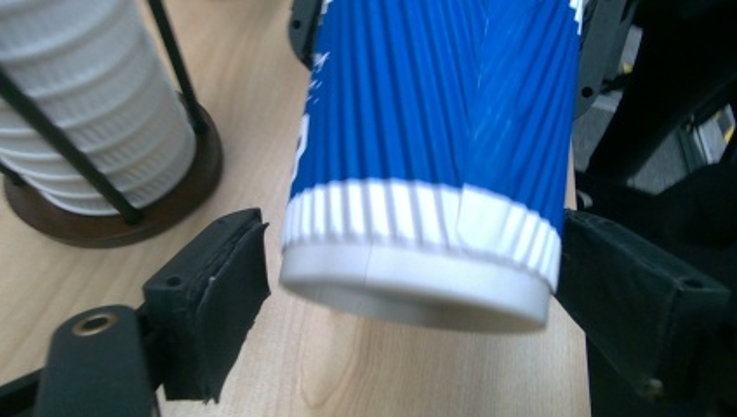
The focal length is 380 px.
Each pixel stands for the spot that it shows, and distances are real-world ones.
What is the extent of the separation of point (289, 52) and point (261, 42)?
0.078ft

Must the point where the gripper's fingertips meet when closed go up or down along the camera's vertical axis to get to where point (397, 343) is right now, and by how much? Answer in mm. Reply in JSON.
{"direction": "down", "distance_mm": 58}

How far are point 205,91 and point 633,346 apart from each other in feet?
0.87

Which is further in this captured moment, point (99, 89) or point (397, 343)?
point (397, 343)

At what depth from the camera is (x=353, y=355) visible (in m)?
0.18

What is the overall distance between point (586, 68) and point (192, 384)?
124mm

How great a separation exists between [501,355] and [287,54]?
246 mm

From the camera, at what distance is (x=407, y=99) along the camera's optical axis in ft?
0.23

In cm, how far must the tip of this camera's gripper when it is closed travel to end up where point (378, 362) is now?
9.1

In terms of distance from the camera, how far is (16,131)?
0.14 m

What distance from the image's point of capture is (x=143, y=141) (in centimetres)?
16.8

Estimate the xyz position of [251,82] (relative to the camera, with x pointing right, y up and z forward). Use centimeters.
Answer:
(-8.2, 8.8, 26.2)

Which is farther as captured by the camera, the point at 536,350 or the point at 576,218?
the point at 536,350

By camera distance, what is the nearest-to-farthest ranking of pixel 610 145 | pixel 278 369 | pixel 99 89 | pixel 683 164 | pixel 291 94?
pixel 99 89 → pixel 278 369 → pixel 291 94 → pixel 610 145 → pixel 683 164

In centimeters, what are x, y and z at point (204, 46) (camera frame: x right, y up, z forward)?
(-12.2, 12.0, 27.7)

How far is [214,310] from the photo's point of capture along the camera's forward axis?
0.226 ft

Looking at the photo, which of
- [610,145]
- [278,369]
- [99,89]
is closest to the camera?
[99,89]

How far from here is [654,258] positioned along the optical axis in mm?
70

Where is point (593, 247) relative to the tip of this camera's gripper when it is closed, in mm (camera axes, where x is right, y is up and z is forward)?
(39, -1, -32)

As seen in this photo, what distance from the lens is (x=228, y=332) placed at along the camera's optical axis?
0.250ft

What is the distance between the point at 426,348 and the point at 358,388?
0.122 ft

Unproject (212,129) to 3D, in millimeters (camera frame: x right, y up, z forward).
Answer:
(-93, 47, 223)

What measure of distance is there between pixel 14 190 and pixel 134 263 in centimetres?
7.2

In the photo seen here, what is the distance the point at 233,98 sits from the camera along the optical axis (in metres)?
0.25

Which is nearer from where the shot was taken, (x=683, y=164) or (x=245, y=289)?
(x=245, y=289)

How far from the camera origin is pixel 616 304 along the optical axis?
7.5cm

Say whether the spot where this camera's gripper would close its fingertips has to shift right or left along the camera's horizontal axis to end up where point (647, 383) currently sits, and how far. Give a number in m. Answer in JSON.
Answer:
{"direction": "right", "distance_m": 0.041}
